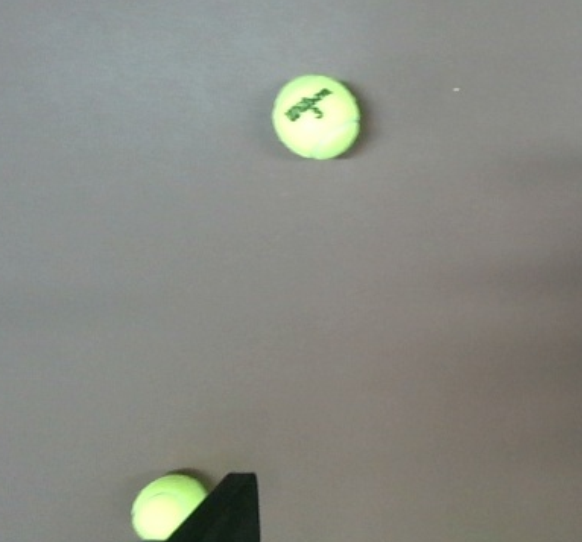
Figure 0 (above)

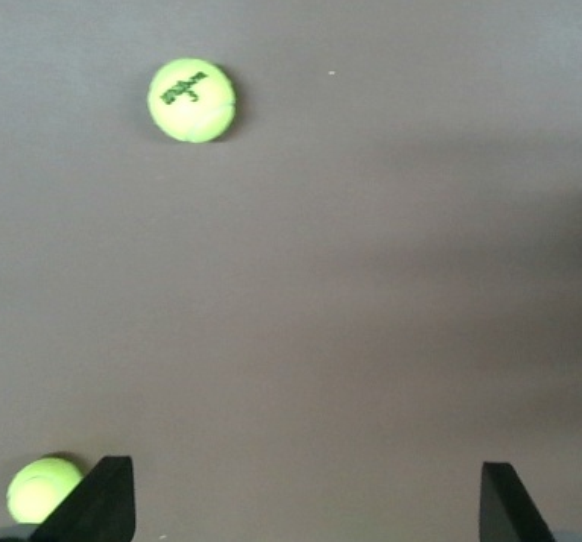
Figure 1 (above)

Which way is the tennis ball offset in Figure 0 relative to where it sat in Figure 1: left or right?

Right.

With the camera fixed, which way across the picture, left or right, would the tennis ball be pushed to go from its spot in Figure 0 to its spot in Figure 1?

Left.

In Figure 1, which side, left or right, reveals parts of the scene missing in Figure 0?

Right.

